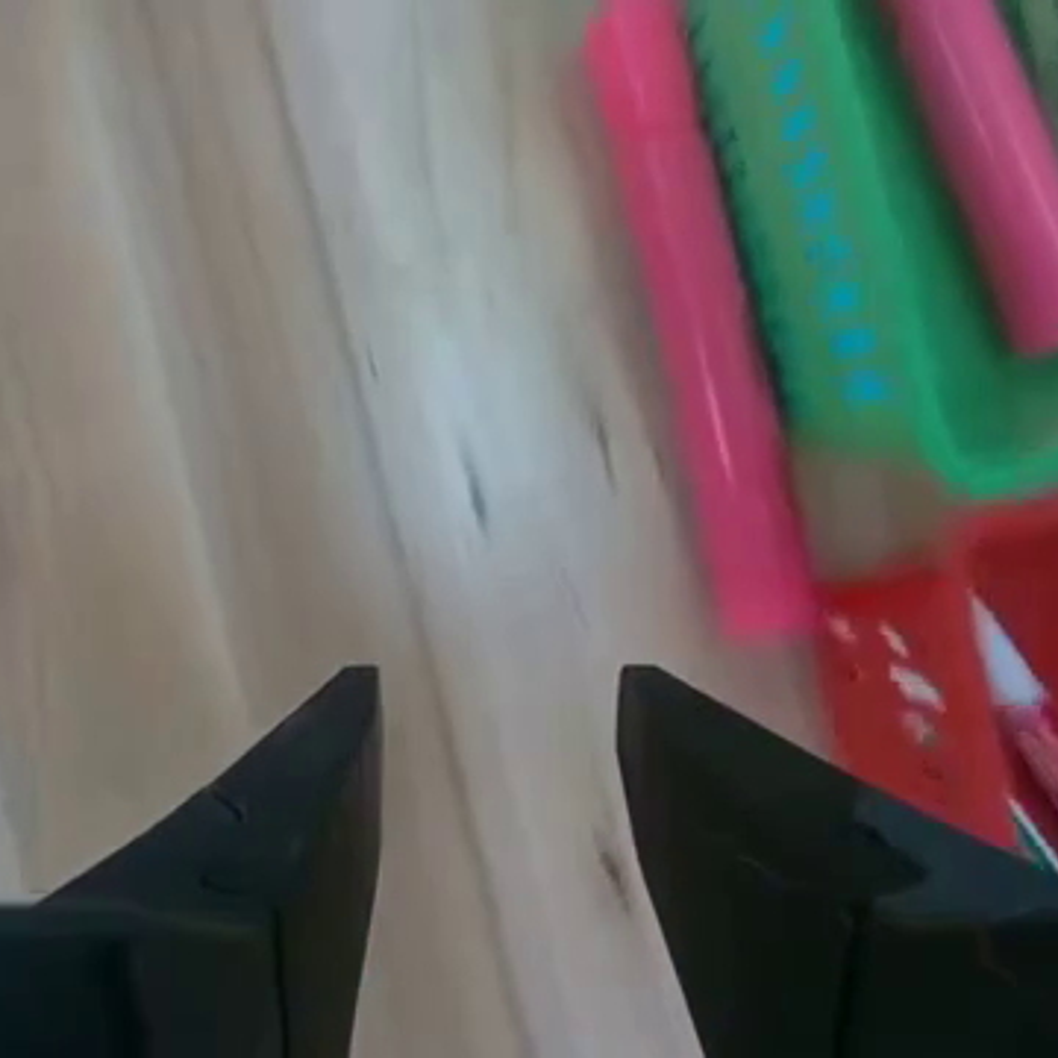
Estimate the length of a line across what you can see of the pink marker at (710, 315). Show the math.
Actual size ≈ 1.6 cm
Endpoints: (656, 329), (747, 307)
Size in the image = √((747 - 656)² + (329 - 307)²) = 94 px
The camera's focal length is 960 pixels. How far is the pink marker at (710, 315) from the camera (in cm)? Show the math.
Distance from the camera = focal length × actual size / size in the image = 960 × 1.6 / 94 = 16.3 cm
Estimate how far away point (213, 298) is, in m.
0.172
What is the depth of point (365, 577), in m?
0.175
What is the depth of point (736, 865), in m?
0.076
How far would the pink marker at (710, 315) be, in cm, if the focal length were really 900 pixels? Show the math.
Distance from the camera = focal length × actual size / size in the image = 900 × 1.6 / 94 = 15.3 cm
